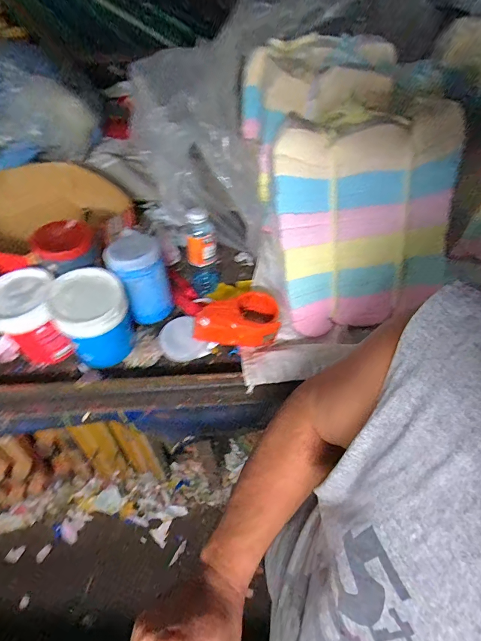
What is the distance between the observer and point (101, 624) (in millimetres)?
1167

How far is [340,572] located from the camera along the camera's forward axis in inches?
10.46

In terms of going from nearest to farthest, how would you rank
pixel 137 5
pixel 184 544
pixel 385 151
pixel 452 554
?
pixel 452 554, pixel 385 151, pixel 184 544, pixel 137 5

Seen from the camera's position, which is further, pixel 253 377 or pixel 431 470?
pixel 253 377

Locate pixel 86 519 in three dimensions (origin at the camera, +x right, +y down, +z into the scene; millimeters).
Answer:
(-568, 737, 1263)

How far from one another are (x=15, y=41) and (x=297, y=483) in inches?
87.56

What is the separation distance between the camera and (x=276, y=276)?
710mm

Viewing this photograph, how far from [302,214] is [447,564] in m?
0.47

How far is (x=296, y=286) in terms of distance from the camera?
613 millimetres

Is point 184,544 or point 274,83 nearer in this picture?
point 274,83

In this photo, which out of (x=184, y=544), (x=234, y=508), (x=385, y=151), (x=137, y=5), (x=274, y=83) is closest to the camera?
(x=234, y=508)

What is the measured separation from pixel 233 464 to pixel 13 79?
1391 mm

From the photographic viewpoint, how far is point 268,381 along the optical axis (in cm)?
55.8

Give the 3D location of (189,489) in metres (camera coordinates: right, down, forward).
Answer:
(-0.195, 0.645, 1.304)

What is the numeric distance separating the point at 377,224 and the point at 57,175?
2.445ft

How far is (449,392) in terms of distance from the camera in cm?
20.6

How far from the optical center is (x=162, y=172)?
69.0 centimetres

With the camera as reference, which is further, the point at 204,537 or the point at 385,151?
the point at 204,537

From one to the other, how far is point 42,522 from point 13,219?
1.11m

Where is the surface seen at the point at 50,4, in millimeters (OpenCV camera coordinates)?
(-814, -1354, 1467)

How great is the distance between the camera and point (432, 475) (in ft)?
0.69

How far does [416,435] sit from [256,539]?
23.3 centimetres

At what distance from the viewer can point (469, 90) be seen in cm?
68.8
